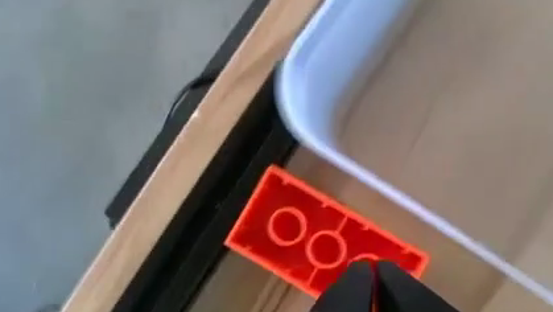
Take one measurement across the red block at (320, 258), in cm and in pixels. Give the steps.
Physical span ≈ 3.1 cm
Edges: (302, 290), (349, 211)
Span in the image = √((349 − 302)² + (290 − 211)²) = 92 px
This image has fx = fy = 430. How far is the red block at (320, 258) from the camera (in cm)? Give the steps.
Distance from the camera = focal length × physical span / span in the image = 430 × 3.1 / 92 = 14.5 cm
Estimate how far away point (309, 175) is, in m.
0.167
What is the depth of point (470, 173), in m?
0.161
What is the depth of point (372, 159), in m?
0.164
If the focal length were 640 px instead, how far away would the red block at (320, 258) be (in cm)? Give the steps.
Distance from the camera = focal length × physical span / span in the image = 640 × 3.1 / 92 = 21.6 cm
